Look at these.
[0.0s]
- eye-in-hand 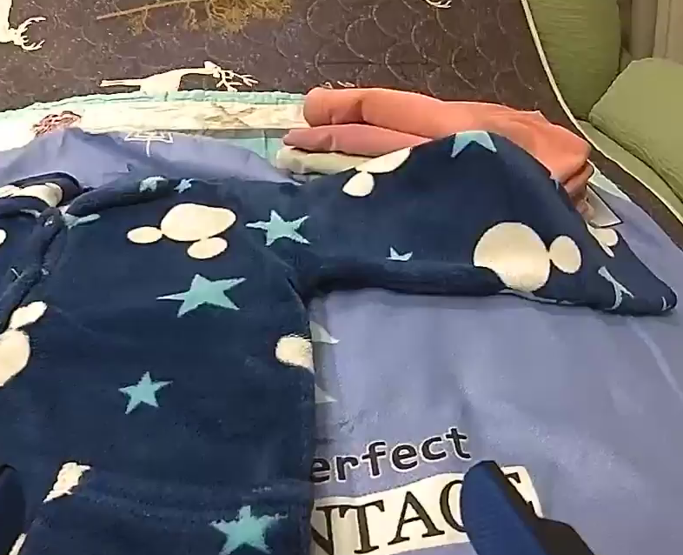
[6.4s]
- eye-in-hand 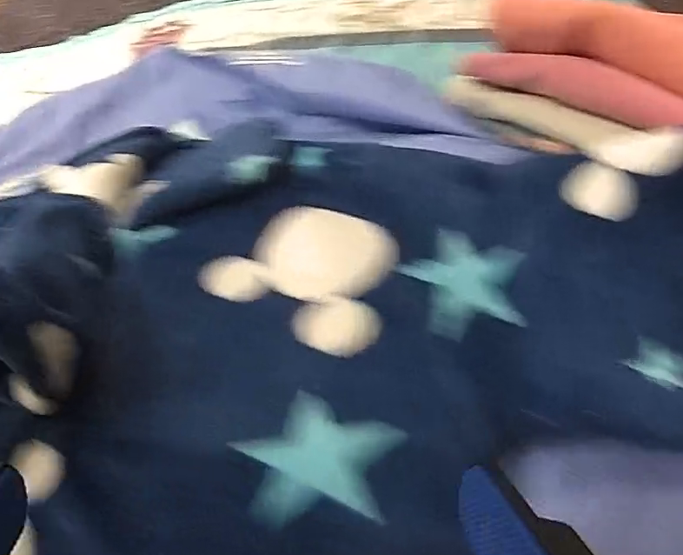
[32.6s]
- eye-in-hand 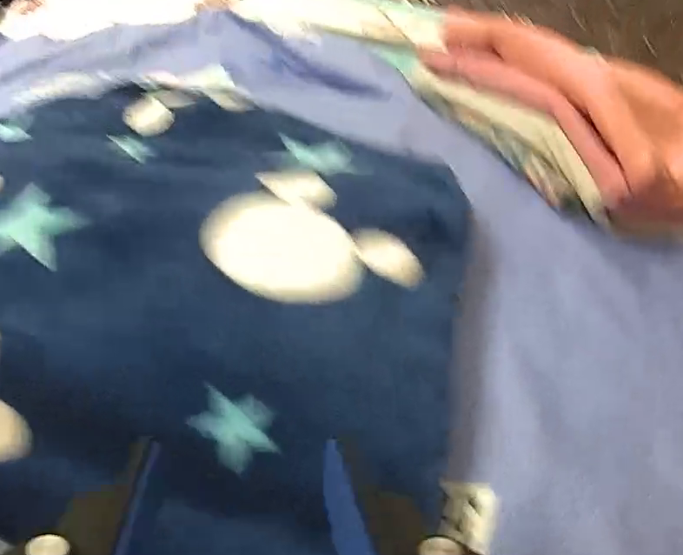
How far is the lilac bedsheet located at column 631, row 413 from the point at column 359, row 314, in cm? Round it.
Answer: 16cm
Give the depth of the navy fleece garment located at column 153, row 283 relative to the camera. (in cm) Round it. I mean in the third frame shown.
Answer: 21cm
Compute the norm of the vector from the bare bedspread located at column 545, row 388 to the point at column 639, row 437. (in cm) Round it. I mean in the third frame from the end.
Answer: 7cm
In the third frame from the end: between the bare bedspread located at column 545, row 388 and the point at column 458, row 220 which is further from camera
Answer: the point at column 458, row 220
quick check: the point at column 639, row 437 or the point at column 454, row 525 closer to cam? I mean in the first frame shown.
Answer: the point at column 454, row 525
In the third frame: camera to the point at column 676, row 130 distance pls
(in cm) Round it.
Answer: 38cm
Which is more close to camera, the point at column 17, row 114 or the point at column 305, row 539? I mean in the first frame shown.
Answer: the point at column 305, row 539
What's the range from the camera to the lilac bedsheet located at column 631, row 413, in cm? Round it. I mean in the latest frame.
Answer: 25cm
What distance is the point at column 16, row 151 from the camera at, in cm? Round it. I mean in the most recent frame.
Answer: 29cm
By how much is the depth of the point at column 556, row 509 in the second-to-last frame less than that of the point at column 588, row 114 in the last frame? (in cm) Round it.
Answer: 18cm
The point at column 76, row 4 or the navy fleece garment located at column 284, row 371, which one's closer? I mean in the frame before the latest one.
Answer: the navy fleece garment located at column 284, row 371
